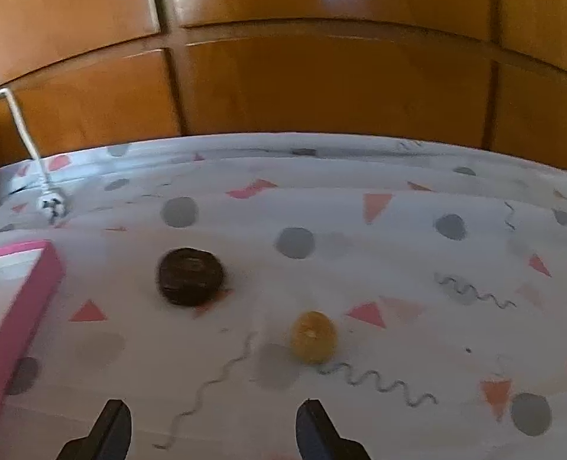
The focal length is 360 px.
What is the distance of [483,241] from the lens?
28.2 centimetres

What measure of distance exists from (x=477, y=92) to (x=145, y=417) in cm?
47.3

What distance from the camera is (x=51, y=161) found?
15.84 inches

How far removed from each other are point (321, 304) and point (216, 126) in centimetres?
28.7

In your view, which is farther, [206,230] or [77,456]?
[206,230]

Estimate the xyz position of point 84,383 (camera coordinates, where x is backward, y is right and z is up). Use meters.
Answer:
(-0.165, -0.108, -0.082)

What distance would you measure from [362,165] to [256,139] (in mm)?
122

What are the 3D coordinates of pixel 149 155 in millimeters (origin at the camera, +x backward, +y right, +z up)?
(-405, -153, 94)

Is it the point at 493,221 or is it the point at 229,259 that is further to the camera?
the point at 493,221

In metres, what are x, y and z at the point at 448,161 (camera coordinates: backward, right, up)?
(-0.400, 0.197, 0.089)

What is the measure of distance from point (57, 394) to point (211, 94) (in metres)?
0.36

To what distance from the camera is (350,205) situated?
292 millimetres

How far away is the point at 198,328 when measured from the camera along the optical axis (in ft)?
0.68

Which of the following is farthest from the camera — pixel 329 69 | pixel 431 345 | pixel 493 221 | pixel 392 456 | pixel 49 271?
pixel 329 69

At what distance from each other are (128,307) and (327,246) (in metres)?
0.15

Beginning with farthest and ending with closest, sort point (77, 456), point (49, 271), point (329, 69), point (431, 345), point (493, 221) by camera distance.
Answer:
point (329, 69) > point (493, 221) > point (49, 271) > point (431, 345) > point (77, 456)

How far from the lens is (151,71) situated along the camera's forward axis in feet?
1.28

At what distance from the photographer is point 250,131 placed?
0.43m

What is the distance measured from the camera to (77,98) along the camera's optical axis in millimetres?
398

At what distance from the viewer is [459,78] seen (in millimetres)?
380

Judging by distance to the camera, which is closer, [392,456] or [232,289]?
[392,456]

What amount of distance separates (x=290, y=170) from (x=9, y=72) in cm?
40.1

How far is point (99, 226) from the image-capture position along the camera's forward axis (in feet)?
0.96
